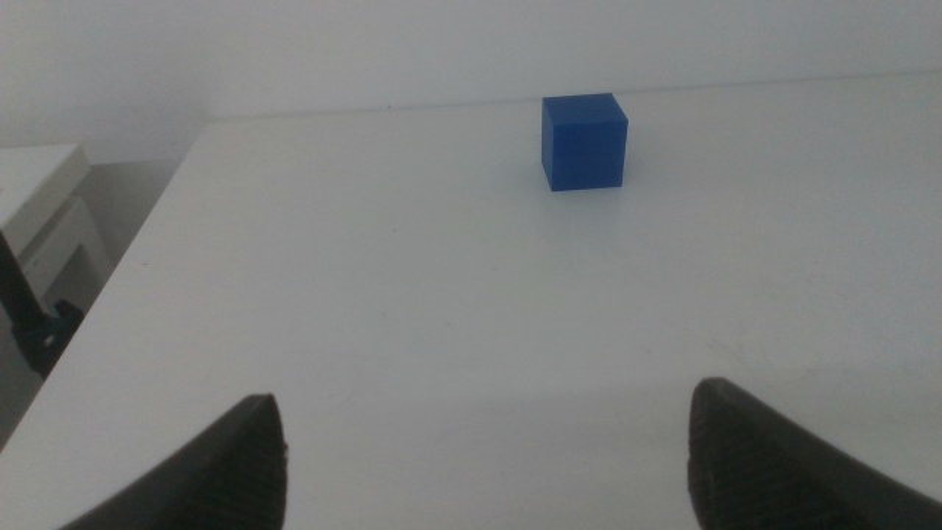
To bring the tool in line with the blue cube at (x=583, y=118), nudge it right.
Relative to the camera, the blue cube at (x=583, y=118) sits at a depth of 0.44 m.
